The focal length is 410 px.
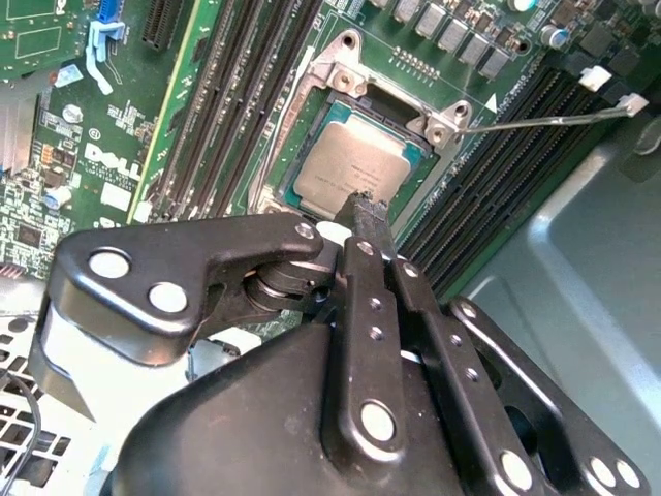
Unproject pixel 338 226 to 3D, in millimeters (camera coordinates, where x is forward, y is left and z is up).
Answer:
(138, -3, 6)

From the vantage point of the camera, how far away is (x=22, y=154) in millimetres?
182

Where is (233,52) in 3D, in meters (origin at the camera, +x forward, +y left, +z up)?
(0.161, 0.038, 0.077)

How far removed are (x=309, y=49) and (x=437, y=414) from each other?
14.2cm

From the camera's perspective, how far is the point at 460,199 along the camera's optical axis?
0.649 ft

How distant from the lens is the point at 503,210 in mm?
199

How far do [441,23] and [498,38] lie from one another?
0.082 ft

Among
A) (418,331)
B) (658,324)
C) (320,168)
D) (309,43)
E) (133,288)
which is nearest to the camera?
(133,288)

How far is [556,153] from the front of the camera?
0.599ft

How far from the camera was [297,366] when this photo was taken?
7.4 cm

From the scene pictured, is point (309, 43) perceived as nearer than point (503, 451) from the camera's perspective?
No

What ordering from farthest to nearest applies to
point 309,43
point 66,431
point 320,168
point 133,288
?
point 66,431 → point 320,168 → point 309,43 → point 133,288

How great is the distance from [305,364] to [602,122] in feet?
0.584

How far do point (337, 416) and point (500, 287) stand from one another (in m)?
0.168

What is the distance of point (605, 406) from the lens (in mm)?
135

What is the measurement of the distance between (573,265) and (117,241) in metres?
0.177

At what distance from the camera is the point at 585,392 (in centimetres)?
14.3

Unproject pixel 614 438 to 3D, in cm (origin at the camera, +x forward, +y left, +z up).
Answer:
(12.9, -9.1, -6.2)

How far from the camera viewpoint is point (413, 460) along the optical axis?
0.067 m

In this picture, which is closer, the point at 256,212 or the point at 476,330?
the point at 476,330

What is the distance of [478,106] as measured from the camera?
0.572 ft

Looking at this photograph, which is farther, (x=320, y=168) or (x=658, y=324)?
(x=320, y=168)
